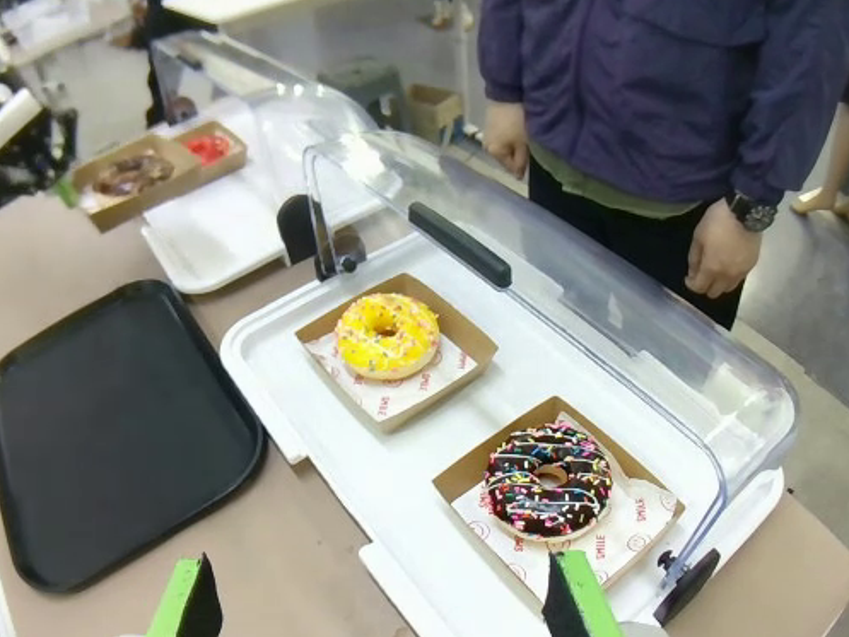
The span of the yellow donut seen at (388, 333) from edge to edge is 9.2 cm.
The yellow donut seen at (388, 333) lies at roughly 58.5 cm from the camera.
The yellow donut seen at (388, 333) and the black tray seen at (122, 429) sit about 28.9 cm from each other.
